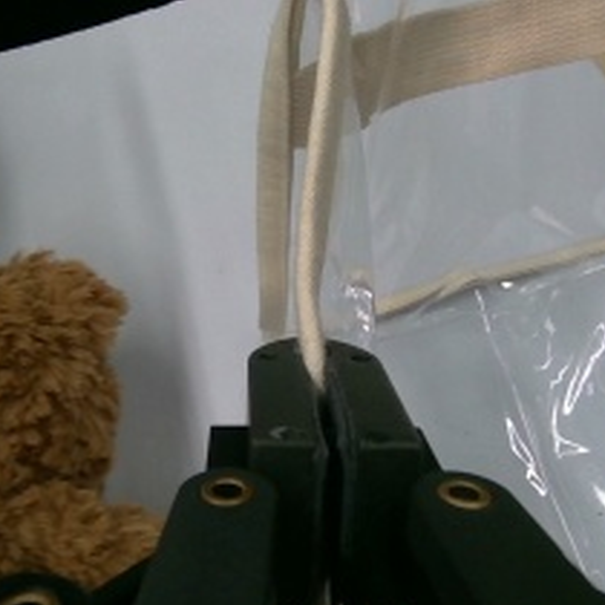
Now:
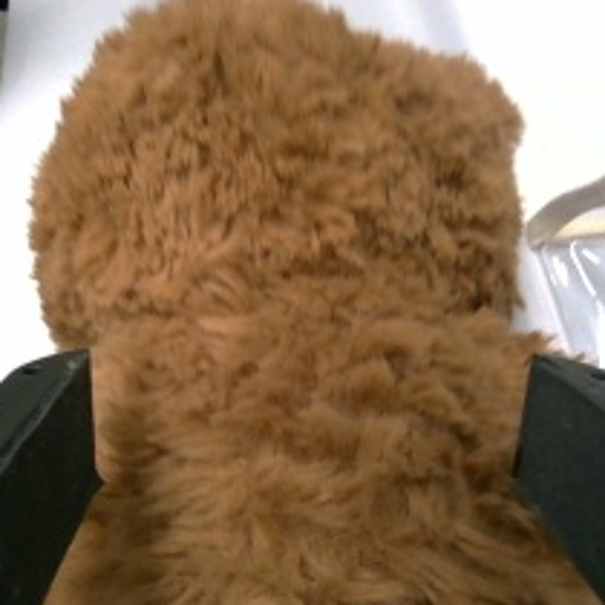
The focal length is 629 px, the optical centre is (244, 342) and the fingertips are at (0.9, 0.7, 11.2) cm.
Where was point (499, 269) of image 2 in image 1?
[70, 442]
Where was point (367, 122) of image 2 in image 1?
out of view
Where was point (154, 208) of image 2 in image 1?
out of view
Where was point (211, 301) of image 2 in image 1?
out of view
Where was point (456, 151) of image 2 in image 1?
[5, 378]
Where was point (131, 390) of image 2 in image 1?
out of view
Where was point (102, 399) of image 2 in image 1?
out of view
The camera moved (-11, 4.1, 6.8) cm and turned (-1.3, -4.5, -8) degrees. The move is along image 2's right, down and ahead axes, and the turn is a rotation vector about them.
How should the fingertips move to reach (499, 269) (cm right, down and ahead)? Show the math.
Match in image 1: (70, 442)
Lens distortion: small
Corrected for the turn = (70, 442) rotated by (1.3, 4.5, 8) degrees = (112, 404)
Disparity in x = 112 - 499 = -387 px
Pixels from centre = 112 - 244 = -132 px
Depth = (focal length * move right - pixels from centre * move ahead) / disparity = (629 * (-11) - (-132) * 6.8) / (-387) = (-6919 - (-897.6)) / (-387) = -6021.4 / (-387) = 15.6 cm
Right of the camera = (x - centre x) * depth / focal length = (499 - 244) * 15.6 / 629 = 6.3 cm
Down from the camera = (y - centre y) * depth / focal length = (269 - 342) * 15.6 / 629 = -1.8 cm
From the fingertips = (right, down, depth) - fingertips = (6.3, -1.8, 15.6) - (0.9, 0.7, 11.2) = (5.4, -2.5, 4.4) cm
Between the fingers? no
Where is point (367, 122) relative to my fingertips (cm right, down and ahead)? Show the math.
Match in image 1: out of view, so can't triangulate
Depth ≈ 13.2 cm
Right of the camera = (x - centre x) * depth / focal length = (367 - 244) * 13.2 / 629 = 2.6 cm
Down from the camera = (y - centre y) * depth / focal length = (122 - 342) * 13.2 / 629 = -4.6 cm
From the fingertips = (right, down, depth) - fingertips = (2.6, -4.6, 13.2) - (0.9, 0.7, 11.2) = (1.7, -5.3, 2.0) cm
Between the fingers? no
